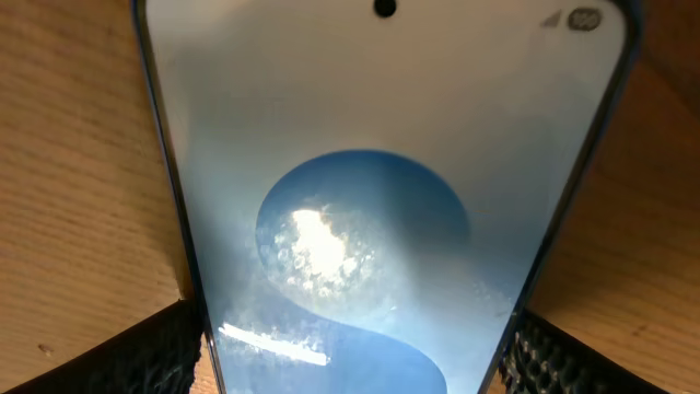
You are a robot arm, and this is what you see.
What's the move from fingertips to the phone, per gripper axis?
(A) 0.6 centimetres to the right, 5.5 centimetres up and 0.6 centimetres back
(B) 0.6 centimetres to the right, 5.5 centimetres down and 0.6 centimetres back
=> A
